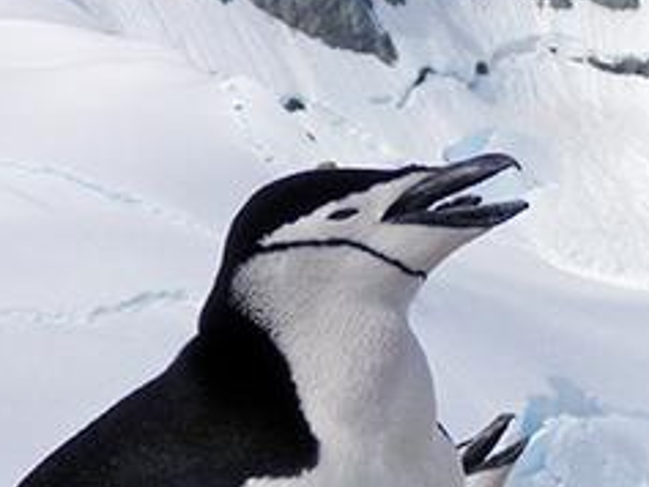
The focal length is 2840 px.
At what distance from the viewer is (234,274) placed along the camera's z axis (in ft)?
14.4

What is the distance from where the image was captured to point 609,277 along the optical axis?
198 feet

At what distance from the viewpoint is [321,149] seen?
47.5 meters

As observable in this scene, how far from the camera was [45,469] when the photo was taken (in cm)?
440

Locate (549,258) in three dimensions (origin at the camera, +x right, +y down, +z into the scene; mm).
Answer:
(4785, 316, 60457)

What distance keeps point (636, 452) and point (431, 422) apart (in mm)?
30122

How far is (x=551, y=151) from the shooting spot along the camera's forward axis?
237 feet

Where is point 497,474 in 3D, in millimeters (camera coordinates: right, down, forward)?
(531, 713, 8727)

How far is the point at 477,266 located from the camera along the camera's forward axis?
5083 cm

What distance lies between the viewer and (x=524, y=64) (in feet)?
262

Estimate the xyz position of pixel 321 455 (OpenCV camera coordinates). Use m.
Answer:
(0.00, 0.31, 4.15)

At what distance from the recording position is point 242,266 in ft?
14.4

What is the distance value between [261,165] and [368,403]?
40782 mm

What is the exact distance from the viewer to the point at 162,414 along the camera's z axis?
4364mm

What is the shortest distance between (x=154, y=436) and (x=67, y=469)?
15 centimetres
